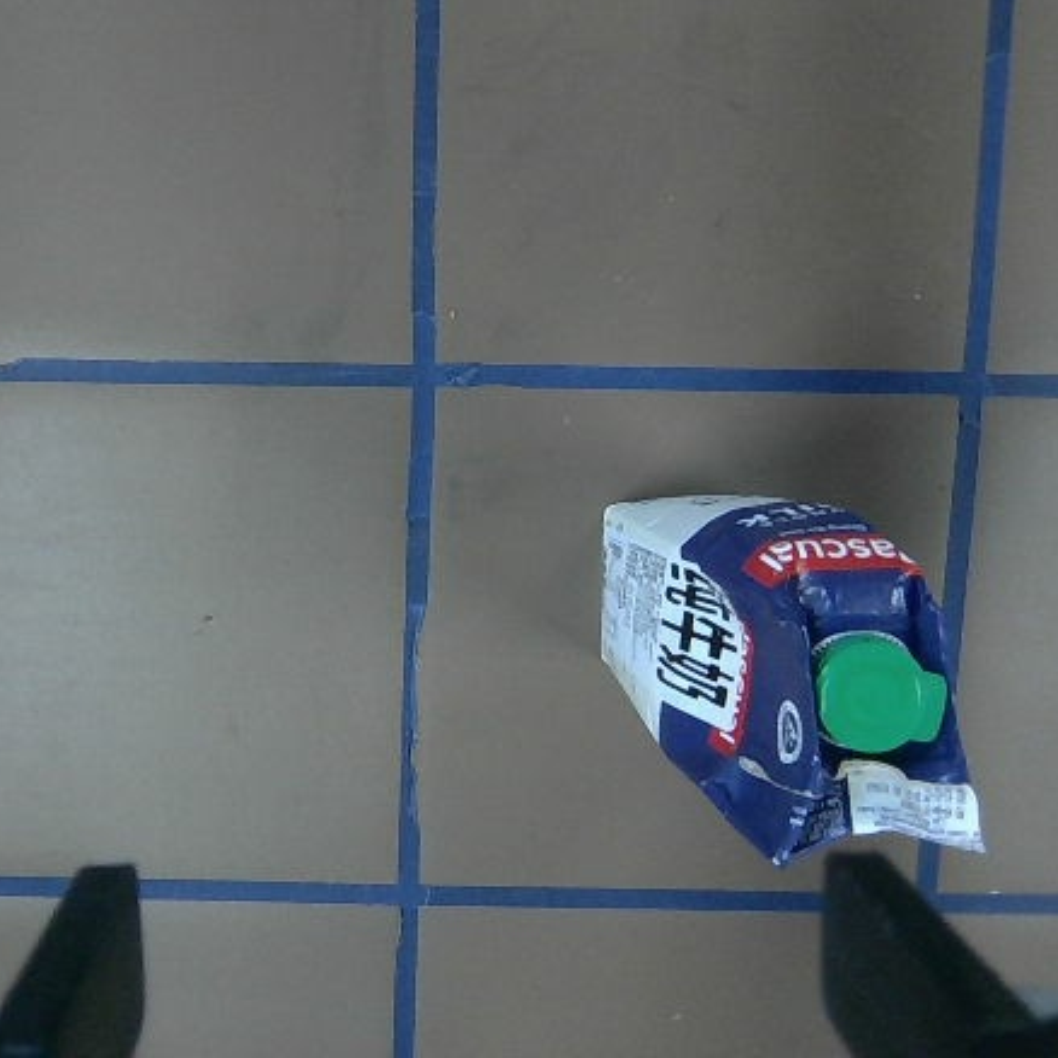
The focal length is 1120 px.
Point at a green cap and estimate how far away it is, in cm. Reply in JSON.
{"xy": [878, 701], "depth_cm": 30.8}
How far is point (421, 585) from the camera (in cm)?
50.0
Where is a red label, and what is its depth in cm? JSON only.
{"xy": [776, 561], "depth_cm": 33.0}
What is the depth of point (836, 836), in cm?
30.4
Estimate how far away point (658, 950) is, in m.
0.523
